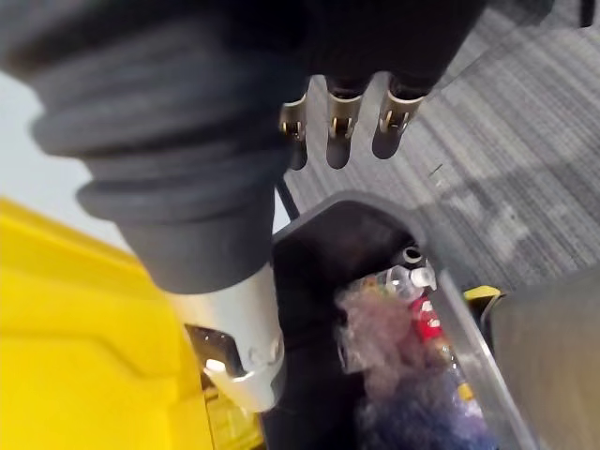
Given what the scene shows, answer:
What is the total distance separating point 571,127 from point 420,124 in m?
0.243

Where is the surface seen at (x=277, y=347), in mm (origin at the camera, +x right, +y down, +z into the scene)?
(-4, 30, 77)

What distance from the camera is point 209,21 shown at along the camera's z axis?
1.57 inches

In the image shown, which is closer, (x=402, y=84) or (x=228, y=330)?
(x=228, y=330)

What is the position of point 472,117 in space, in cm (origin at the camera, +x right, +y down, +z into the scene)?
(34.5, -22.4, 54.5)

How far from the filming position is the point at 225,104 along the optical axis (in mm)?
44

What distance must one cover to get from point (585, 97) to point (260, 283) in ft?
2.147

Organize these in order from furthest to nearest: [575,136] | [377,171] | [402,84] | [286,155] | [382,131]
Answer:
[377,171]
[575,136]
[382,131]
[402,84]
[286,155]

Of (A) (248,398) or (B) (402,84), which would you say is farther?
(B) (402,84)

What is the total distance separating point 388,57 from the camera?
0.073 m

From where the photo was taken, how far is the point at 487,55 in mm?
541

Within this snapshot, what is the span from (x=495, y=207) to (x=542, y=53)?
11.04 inches

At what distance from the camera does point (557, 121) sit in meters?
0.466

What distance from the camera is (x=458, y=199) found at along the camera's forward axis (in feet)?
1.773

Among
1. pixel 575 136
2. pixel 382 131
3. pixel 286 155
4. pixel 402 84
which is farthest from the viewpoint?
pixel 575 136

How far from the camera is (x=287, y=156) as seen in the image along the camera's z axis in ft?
0.201

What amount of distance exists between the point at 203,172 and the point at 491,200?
59.3 cm

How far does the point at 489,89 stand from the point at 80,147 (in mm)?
683

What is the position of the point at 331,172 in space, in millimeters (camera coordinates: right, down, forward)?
(100, -163, 738)

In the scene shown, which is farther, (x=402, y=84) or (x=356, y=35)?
(x=402, y=84)

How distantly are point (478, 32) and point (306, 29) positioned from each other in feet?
2.349

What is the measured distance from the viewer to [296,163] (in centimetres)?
16.1

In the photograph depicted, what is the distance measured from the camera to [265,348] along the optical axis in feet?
0.238
